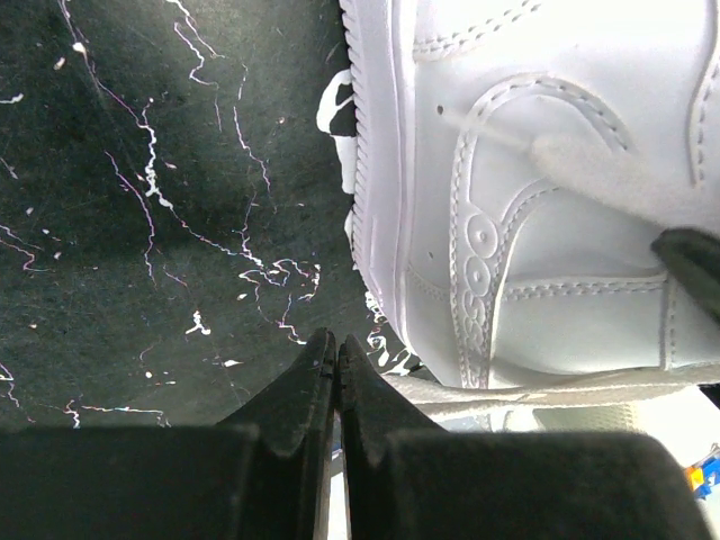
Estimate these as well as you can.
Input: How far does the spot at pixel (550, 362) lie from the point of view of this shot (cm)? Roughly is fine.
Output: 12 cm.
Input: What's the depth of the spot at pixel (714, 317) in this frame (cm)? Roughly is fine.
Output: 8 cm.
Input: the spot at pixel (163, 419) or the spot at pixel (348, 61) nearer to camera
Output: The spot at pixel (348, 61).
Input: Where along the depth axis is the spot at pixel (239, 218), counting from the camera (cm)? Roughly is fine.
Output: 16 cm.
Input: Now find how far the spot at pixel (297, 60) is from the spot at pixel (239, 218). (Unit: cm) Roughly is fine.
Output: 5 cm.
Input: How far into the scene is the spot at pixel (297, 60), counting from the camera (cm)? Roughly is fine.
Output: 13 cm.
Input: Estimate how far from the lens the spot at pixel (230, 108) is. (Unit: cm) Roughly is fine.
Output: 13 cm.
